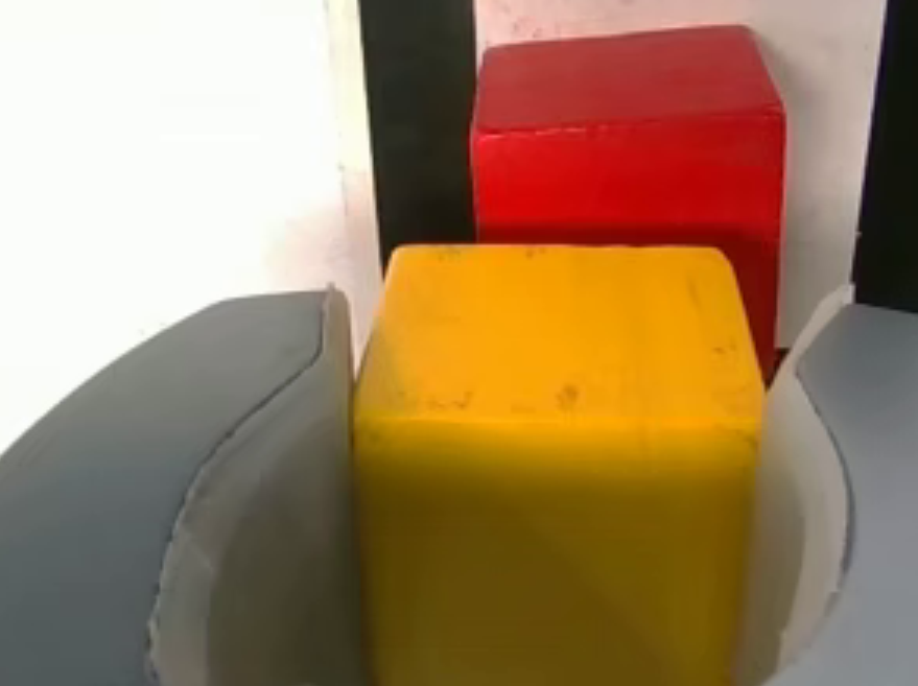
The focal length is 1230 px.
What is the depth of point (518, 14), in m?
0.189
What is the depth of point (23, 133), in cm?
21.0
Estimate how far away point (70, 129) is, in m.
0.209
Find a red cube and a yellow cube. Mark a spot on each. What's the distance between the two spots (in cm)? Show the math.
Red cube: pixel (643, 136), depth ≈ 15.1 cm
Yellow cube: pixel (559, 402), depth ≈ 11.5 cm
Difference in the image plane ≈ 3.7 cm
Depth difference = 15.1 − 11.5 = 3.6 cm
Total distance = √(difference in the image plane² + depth difference²) = √(3.7² + 3.6²) = 5.2 cm
